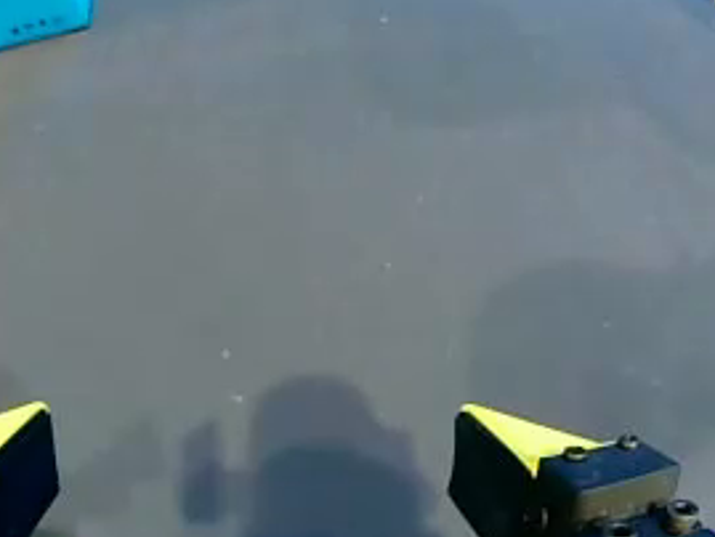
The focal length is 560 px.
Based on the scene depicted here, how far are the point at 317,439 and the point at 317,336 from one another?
61 millimetres

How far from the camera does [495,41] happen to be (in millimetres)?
423

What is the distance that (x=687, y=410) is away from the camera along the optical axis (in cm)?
32.5

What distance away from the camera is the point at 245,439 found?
1.001 feet

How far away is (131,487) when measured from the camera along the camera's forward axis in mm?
288

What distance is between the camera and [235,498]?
0.292 meters

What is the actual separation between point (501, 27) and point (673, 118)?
16.8 cm

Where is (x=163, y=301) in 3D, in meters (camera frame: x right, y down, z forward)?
(-0.118, 0.022, 0.330)

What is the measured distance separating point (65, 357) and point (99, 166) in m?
0.139

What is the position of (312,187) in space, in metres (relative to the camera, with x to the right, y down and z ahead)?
(-0.029, -0.053, 0.365)

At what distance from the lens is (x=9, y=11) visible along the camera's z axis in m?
0.361

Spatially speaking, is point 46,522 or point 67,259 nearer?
point 46,522

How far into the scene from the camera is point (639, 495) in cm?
7.7

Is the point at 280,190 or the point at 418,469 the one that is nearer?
the point at 418,469

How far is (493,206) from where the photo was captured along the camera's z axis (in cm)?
36.8

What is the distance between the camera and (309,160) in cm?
37.2

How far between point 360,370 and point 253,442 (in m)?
0.073

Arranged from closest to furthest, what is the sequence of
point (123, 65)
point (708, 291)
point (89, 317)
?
point (89, 317), point (708, 291), point (123, 65)

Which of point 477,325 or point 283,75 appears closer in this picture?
point 477,325

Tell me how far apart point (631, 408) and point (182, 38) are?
426 millimetres

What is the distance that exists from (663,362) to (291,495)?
0.822 ft

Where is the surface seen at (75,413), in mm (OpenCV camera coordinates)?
(-164, 92, 300)

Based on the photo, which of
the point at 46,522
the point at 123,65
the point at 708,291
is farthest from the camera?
the point at 123,65
